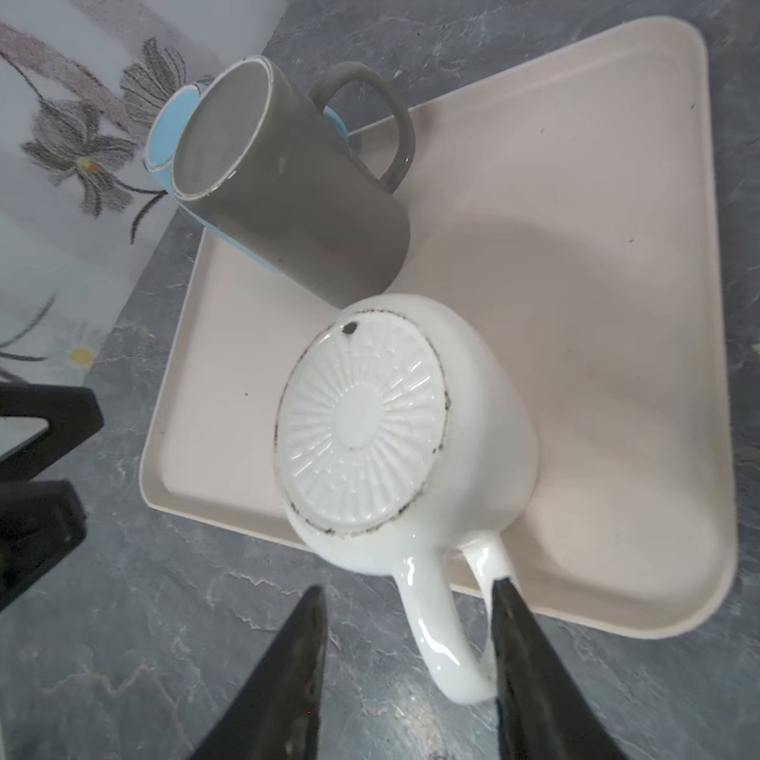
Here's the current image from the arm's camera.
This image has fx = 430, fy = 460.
Using camera axes x forward, y left, z up, what displacement in inches would take the gripper's fingertips to the handle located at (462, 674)?
(1.0, -0.6, -1.2)
Determine the vector, in inches, from the camera's origin to the grey mug, with components along x forward, y left, z up.
(7.6, 2.5, 3.2)
